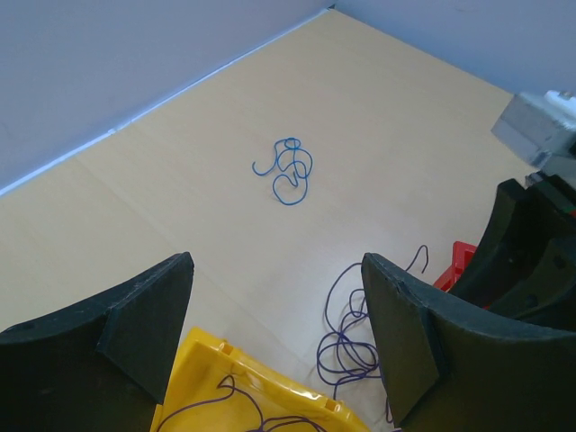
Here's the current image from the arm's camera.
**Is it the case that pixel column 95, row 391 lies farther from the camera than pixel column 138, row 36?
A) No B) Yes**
A

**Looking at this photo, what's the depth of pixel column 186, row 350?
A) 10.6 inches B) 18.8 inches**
A

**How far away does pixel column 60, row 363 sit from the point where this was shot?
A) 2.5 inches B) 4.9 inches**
A

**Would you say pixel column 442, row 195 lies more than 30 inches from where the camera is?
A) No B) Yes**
A

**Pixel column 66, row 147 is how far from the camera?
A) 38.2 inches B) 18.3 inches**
B

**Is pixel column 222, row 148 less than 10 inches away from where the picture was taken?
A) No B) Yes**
A

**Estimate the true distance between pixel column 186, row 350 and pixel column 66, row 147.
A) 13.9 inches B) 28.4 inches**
A

